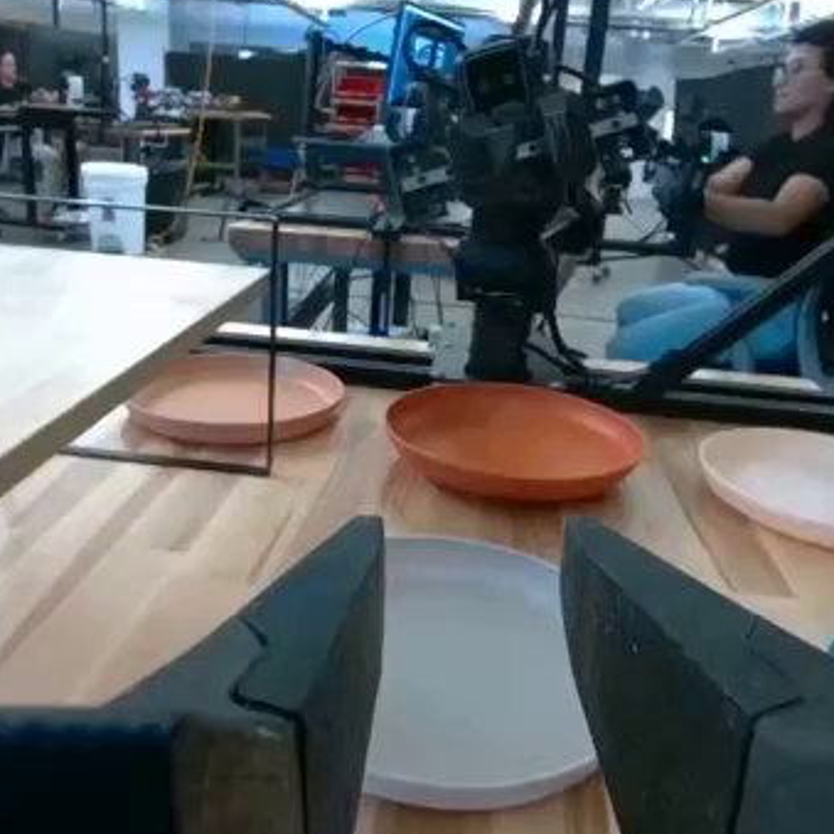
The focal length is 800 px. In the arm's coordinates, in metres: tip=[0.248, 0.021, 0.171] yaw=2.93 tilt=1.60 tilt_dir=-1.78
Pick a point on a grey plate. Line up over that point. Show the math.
Grey plate: at (456, 667)
Going straight down, the gripper lands: below the image
Gap right in the image ≈ 0.021 m
Gap up in the image ≈ 0.225 m
Image right, in the arm's axes = (cos(yaw), sin(yaw)) = (cos(2.93), sin(2.93)) = (-0.978, 0.210)
Image up, in the arm's axes = (-sin(yaw), cos(yaw)) = (-0.210, -0.978)
Move = gap right · image right + gap up · image up = 0.021 · (-0.978, 0.210) + 0.225 · (-0.210, -0.978) = (-0.068, -0.216) m
Goal = tip + move = (0.248, 0.021) + (-0.068, -0.216) = (0.180, -0.195) m
Length of the move = √((-0.068)² + (-0.216)²) = 0.226 m
Lined up to begin with (within 0.02 m)? 0.226 ≥ 0.02, so no
